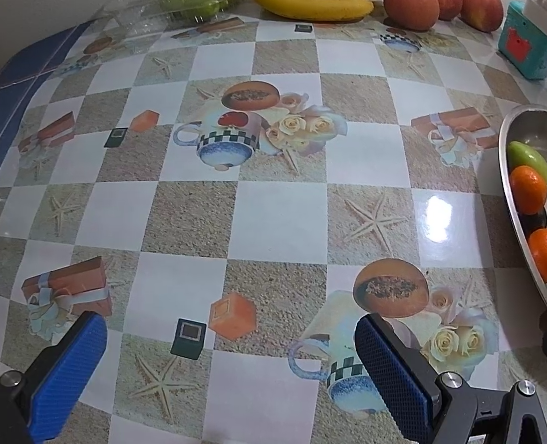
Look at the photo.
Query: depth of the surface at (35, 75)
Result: It's about 36.2 cm away.
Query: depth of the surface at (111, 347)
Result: It's about 18.3 cm away.
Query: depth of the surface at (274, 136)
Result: It's about 24.8 cm away.
